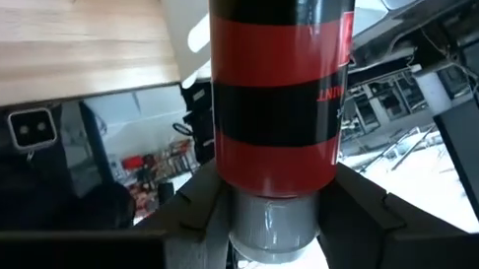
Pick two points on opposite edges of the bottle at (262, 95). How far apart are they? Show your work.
Physical size ≈ 3.1 cm
Edges: (213, 95), (343, 95)
Size in pixels = 343 − 213 = 130 px
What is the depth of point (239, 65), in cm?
7.0
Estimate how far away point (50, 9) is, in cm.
24.0
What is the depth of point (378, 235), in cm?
6.2
